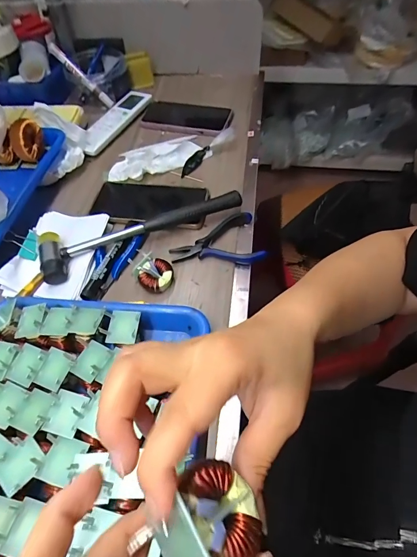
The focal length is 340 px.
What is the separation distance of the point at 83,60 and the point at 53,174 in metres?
0.318

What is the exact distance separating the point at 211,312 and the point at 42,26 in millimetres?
666

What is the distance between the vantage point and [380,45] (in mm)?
1197

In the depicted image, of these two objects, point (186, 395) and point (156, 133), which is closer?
point (186, 395)

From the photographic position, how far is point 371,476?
0.394 metres

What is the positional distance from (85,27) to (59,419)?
0.783m

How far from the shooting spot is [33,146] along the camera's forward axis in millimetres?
498

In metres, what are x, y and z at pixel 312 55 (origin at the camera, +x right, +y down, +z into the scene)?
(0.361, -0.776, 1.200)

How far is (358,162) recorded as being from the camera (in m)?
1.466

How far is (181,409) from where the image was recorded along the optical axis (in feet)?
0.466

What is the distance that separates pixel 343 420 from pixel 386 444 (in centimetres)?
5.1

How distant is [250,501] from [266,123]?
4.912 ft

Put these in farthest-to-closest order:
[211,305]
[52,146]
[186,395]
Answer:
[52,146], [211,305], [186,395]

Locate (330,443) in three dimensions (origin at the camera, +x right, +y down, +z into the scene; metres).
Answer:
(0.147, 0.200, 0.417)

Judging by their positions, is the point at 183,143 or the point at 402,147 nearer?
the point at 183,143

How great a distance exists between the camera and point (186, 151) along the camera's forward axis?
56.4cm

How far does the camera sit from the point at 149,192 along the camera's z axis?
517 mm

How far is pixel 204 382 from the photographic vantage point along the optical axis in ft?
0.495

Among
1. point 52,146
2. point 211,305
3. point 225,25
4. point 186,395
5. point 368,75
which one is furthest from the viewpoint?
point 368,75

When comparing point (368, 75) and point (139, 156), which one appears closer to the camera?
point (139, 156)

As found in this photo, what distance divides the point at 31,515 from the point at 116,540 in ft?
0.546

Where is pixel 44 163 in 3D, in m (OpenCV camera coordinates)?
(-0.245, -0.171, 0.512)

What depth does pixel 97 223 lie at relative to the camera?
1.535 ft
